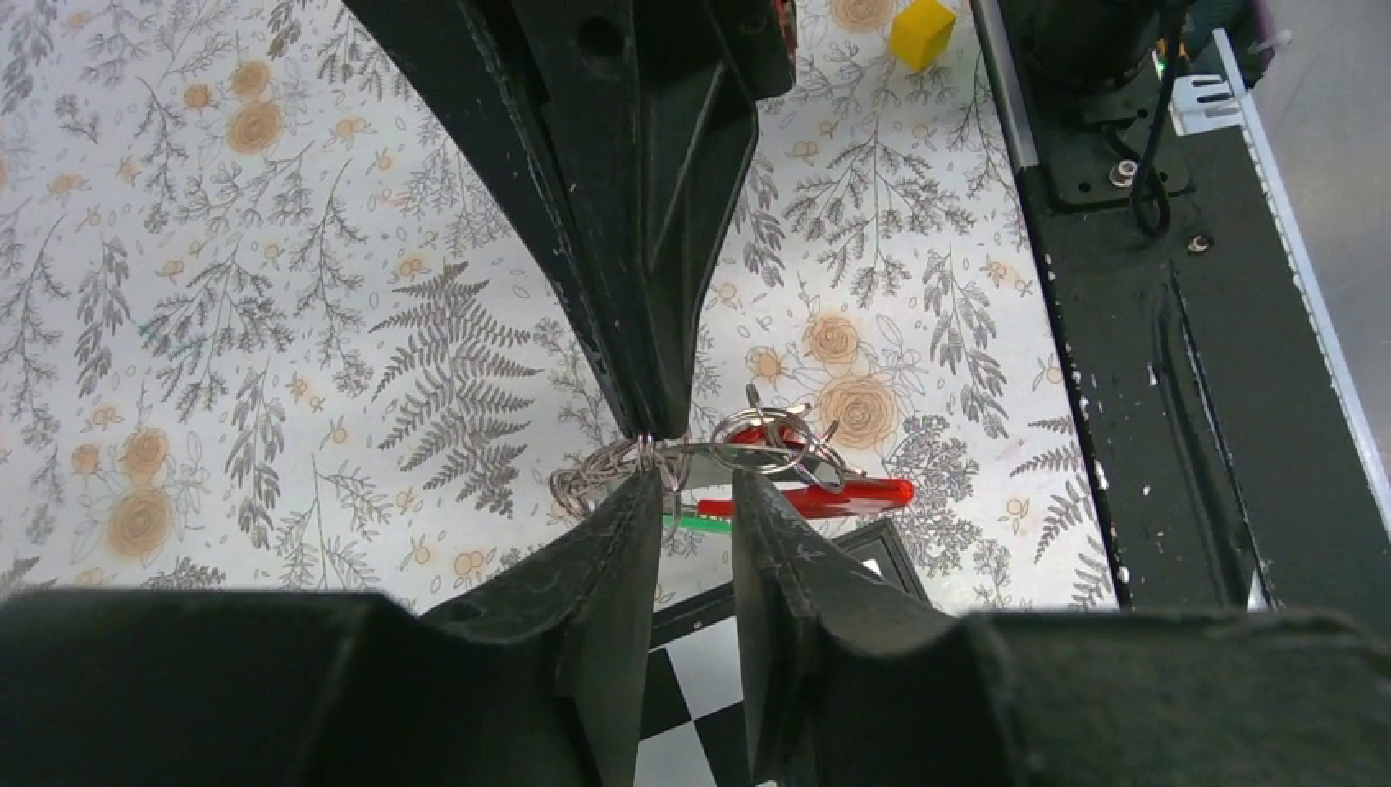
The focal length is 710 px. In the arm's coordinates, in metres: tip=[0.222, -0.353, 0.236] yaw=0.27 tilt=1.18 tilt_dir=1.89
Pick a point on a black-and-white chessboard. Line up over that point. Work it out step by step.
Black-and-white chessboard: pixel (693, 750)
Where the gripper would land: (749, 567)
Error right in the picture ≈ -0.026 m
Error up in the picture ≈ -0.083 m
Picture right, in the arm's axes = (cos(yaw), sin(yaw)) = (cos(0.27), sin(0.27)) = (0.964, 0.267)
Picture up, in the arm's axes = (-sin(yaw), cos(yaw)) = (-0.267, 0.964)
Move = error right * picture right + error up * picture up = -0.026 * (0.964, 0.267) + (-0.083) * (-0.267, 0.964) = (-0.003, -0.087) m
Goal = tip + move = (0.222, -0.353) + (-0.003, -0.087) = (0.219, -0.440) m
Distance to move = sqrt((-0.003)^2 + (-0.087)^2) = 0.087 m
Lined up already (within 0.02 m)? 0.087 >= 0.02, so no
